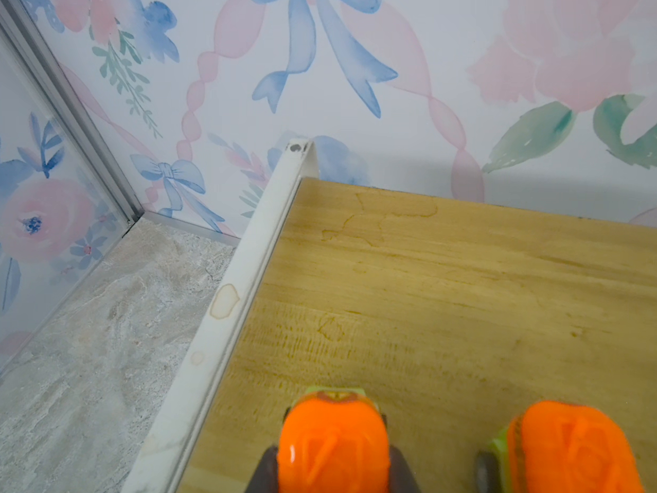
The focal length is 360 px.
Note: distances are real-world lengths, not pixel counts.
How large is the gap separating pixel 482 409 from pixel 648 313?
0.082 meters

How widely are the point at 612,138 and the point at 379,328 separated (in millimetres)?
319

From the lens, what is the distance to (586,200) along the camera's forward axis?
1.210 ft

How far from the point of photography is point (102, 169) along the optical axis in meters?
0.627

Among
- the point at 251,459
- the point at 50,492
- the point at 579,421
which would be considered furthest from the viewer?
the point at 50,492

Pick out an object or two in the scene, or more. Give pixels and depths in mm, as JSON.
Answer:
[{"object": "shelf", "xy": [509, 298], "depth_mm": 149}]

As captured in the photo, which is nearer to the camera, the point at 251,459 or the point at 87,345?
the point at 251,459

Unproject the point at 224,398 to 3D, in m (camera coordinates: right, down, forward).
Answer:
(-0.038, 0.052, 0.129)

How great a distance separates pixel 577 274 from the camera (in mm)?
154

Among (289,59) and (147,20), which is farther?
(147,20)

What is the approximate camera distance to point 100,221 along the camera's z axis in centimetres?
66.9

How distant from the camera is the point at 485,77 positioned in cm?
32.8

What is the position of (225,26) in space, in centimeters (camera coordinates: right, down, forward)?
(-10.9, -21.8, 39.0)

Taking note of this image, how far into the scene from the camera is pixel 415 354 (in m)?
0.135

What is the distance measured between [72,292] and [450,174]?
1.959ft

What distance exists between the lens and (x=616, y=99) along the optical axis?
0.992 feet

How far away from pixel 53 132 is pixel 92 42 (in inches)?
6.79

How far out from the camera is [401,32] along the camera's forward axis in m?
0.330
